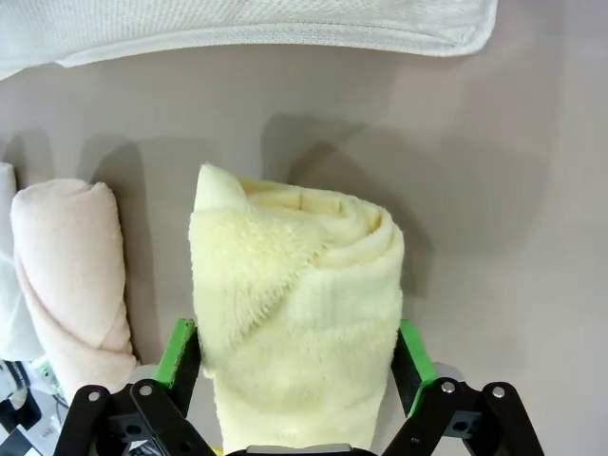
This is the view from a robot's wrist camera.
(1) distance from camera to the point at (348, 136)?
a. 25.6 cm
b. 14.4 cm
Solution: b
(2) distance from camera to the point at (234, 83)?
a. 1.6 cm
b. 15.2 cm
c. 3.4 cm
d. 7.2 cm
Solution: b
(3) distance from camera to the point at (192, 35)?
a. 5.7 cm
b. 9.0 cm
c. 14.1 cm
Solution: c
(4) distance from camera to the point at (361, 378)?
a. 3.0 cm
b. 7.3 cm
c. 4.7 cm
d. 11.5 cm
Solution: d
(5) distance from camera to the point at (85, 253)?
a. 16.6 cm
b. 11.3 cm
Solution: a
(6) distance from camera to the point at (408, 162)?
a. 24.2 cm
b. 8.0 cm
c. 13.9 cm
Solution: c
